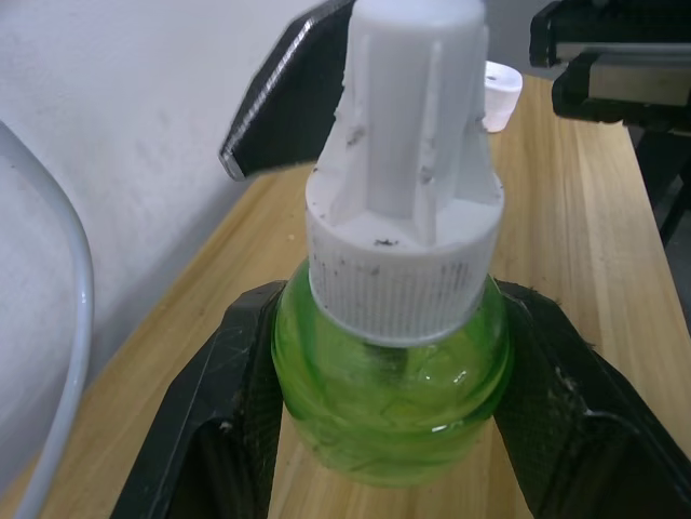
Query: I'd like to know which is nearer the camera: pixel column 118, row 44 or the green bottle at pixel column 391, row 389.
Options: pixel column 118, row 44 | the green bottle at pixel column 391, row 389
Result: the green bottle at pixel column 391, row 389
